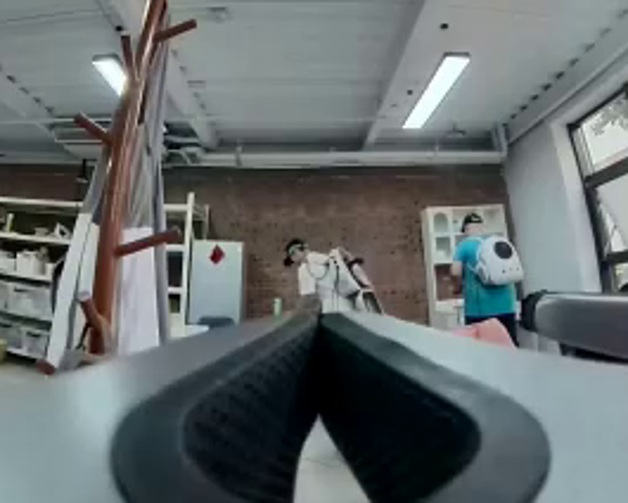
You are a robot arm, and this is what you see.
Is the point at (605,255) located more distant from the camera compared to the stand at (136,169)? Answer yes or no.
yes
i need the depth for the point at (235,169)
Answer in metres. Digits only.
4.17
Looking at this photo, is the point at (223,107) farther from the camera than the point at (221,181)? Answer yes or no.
no
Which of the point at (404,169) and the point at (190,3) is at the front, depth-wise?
point at (190,3)
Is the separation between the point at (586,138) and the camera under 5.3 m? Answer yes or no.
yes
